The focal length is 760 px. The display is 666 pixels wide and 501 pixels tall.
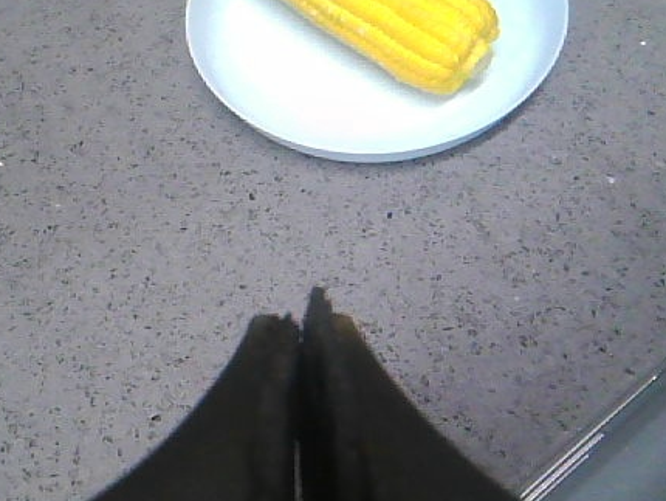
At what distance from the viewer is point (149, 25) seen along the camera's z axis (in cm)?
39.2

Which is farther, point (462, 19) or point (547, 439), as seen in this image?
point (462, 19)

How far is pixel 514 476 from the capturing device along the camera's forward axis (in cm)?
27.5

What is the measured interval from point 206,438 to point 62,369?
0.785 ft

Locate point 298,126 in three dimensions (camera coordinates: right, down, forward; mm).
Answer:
(-16, -57, 347)

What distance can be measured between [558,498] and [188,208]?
0.609 feet

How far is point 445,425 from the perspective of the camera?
0.284 meters

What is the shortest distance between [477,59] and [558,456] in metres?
0.165

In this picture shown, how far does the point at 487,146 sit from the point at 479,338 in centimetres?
9.2

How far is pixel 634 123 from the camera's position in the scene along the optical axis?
344 mm

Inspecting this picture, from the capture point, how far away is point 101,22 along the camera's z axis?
39.4cm

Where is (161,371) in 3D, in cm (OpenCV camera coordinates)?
(-6.7, 4.7, 29.9)

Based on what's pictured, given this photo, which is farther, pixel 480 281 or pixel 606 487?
pixel 480 281

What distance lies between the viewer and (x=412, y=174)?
0.337 m

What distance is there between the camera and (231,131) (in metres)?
0.355

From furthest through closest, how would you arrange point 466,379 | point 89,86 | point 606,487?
point 89,86 > point 466,379 > point 606,487

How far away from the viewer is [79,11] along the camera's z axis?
399 mm

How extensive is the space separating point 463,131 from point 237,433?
0.269 meters

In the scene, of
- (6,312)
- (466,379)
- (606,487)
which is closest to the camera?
(606,487)

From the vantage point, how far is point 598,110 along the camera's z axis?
1.143 ft

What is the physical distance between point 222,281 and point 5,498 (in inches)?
4.38

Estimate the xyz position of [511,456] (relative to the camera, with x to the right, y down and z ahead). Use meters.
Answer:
(0.063, 0.072, 0.278)
